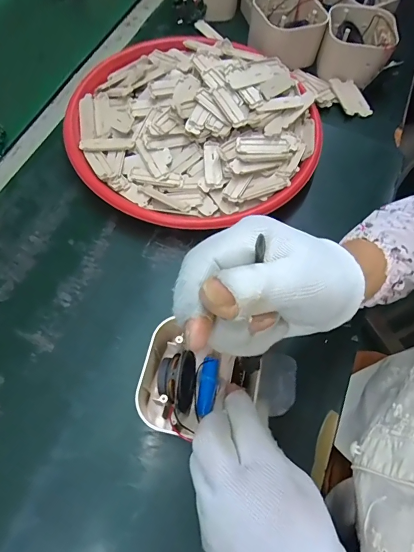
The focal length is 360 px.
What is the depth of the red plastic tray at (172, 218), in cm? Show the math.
Edge pixels: (62, 133), (322, 133)
Actual size ≈ 30.8 cm
Size in pixels = 322 - 62 = 260 px
Distance from the camera = focal length · actual size / size in pixels = 360 · 30.8 / 260 = 42.6 cm
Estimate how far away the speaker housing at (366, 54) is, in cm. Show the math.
Edge pixels: (381, 8), (359, 88)
Actual size ≈ 11.4 cm
Size in pixels = √((381 - 359)² + (88 - 8)²) = 83 px
Distance from the camera = focal length · actual size / size in pixels = 360 · 11.4 / 83 = 49.4 cm
